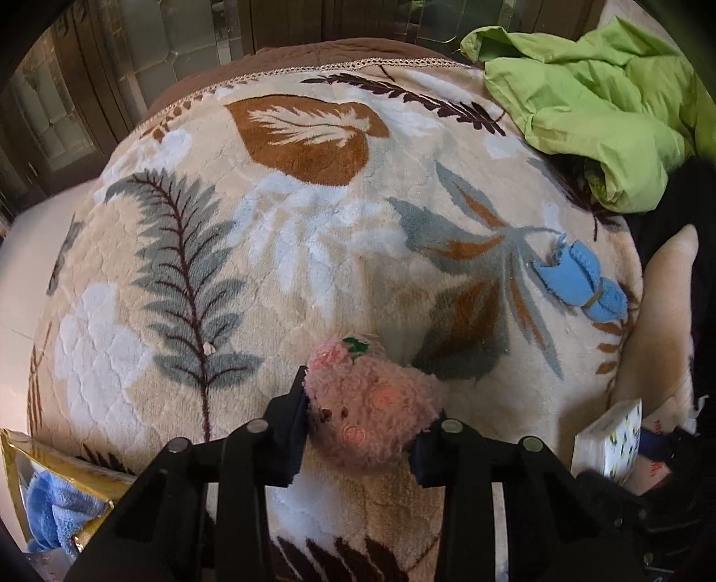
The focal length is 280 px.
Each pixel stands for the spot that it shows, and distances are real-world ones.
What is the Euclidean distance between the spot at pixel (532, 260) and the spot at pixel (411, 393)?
Roughly 139 mm in a straight line.
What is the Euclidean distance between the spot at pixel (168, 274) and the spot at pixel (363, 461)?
Roughly 140 mm in a straight line.
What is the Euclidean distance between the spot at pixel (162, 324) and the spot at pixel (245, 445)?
Roughly 96 mm in a straight line.
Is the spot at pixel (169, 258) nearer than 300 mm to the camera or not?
Yes.
